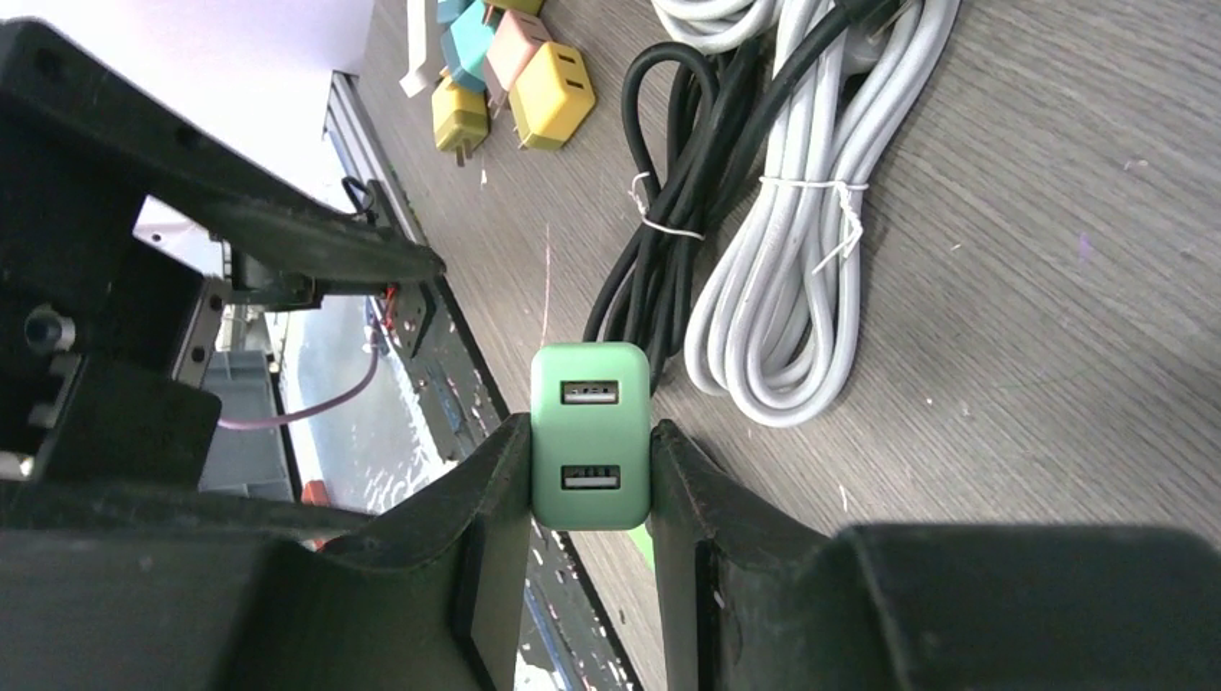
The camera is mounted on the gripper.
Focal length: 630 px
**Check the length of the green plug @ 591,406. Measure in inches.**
1.5 inches

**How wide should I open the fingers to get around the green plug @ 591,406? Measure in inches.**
1.0 inches

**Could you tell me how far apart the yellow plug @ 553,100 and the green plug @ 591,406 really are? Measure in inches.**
9.9 inches

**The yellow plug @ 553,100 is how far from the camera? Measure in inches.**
13.1 inches

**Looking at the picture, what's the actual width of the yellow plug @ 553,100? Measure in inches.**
1.8 inches

